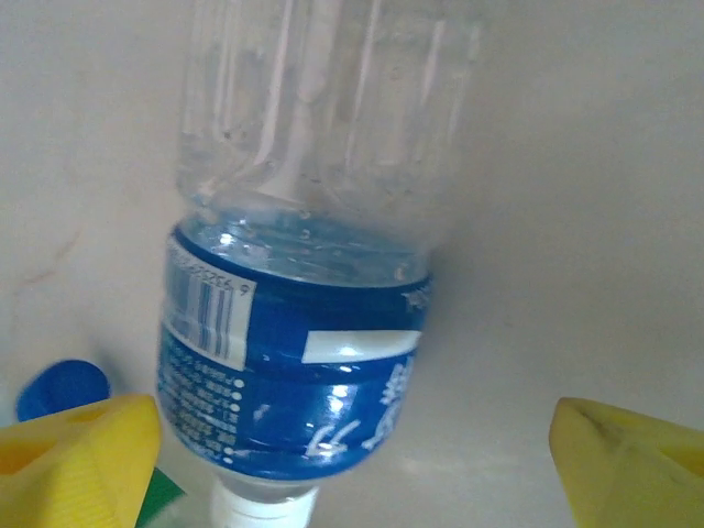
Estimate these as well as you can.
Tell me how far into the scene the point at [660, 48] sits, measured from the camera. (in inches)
3.7 inches
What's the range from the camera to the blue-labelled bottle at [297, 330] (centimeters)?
8.2 centimeters
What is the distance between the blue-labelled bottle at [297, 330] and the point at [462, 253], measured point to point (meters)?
0.060 meters
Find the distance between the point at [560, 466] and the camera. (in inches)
3.6 inches
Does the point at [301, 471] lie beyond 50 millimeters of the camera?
Yes
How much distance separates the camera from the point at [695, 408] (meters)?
0.105 meters
